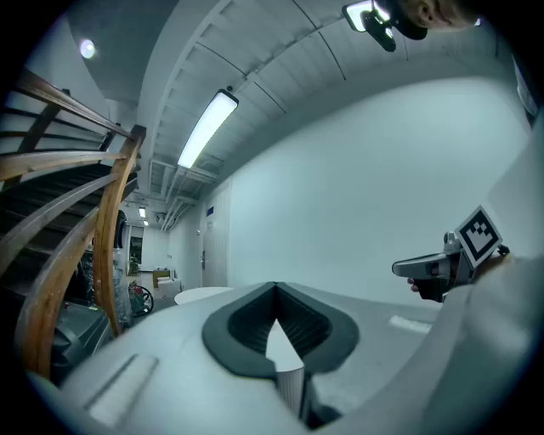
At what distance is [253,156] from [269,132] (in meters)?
0.314

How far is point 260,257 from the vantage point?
1.044 metres

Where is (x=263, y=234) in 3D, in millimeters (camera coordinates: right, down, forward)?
(-80, 120, 1054)

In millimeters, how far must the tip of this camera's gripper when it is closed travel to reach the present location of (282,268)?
835

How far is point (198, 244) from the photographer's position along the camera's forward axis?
2096mm

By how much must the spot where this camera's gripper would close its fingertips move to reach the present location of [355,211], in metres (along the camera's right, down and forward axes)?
(0.438, -0.095, 0.519)

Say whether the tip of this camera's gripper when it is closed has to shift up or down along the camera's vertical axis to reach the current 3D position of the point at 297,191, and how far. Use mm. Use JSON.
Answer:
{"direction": "up", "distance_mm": 254}

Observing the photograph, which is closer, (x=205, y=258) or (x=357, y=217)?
(x=357, y=217)

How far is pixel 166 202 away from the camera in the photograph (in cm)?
240.4

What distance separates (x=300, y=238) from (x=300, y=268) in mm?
196

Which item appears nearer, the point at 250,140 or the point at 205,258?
the point at 250,140

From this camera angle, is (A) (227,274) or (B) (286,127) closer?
(B) (286,127)

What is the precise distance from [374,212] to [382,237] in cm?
13.3

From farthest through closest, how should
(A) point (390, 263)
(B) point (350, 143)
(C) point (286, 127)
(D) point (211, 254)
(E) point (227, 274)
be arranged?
1. (D) point (211, 254)
2. (E) point (227, 274)
3. (C) point (286, 127)
4. (B) point (350, 143)
5. (A) point (390, 263)

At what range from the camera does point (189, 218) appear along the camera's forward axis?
2688mm

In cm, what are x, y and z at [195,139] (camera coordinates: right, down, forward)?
(-76.6, -78.2, 102.0)

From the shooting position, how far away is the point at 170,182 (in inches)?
72.59

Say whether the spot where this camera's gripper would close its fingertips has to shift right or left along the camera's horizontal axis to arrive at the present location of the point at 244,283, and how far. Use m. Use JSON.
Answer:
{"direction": "left", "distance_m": 0.287}

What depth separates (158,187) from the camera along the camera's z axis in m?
2.145

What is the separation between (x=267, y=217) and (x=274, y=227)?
4.33 inches

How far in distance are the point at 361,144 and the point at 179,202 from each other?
316.3 centimetres

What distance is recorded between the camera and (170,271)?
131.37 inches

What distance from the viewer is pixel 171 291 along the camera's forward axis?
2765 millimetres

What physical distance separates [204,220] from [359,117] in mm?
2332

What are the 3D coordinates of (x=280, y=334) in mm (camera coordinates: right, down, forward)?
(35, 617, 553)

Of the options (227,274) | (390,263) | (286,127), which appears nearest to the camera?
(390,263)

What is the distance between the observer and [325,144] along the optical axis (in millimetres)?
787
